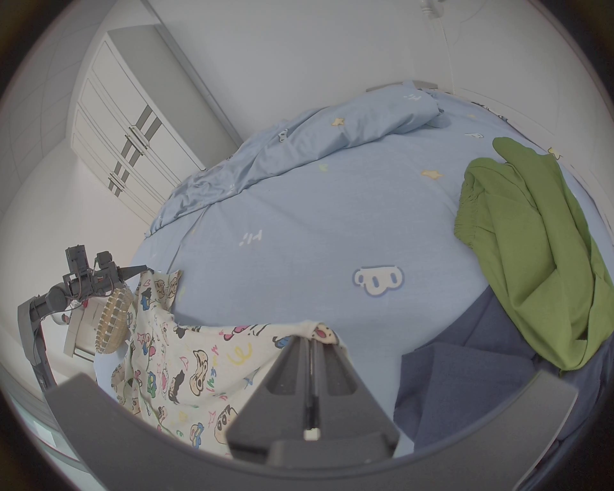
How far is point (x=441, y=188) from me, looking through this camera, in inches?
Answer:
It's roughly 7.6 in from the lens.
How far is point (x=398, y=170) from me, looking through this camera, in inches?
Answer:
It's roughly 9.8 in from the lens.
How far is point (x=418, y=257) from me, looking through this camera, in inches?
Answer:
It's roughly 6.3 in from the lens.
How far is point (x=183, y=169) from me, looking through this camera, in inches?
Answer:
It's roughly 40.7 in from the lens.
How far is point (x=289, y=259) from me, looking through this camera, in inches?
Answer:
It's roughly 9.2 in from the lens.
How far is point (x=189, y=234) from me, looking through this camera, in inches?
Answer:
It's roughly 18.3 in from the lens.
